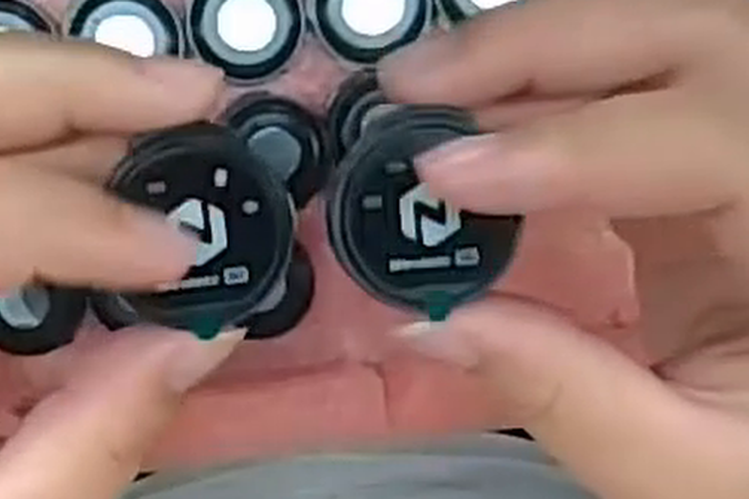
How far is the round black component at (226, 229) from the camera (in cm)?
17.7
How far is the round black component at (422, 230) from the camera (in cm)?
18.3
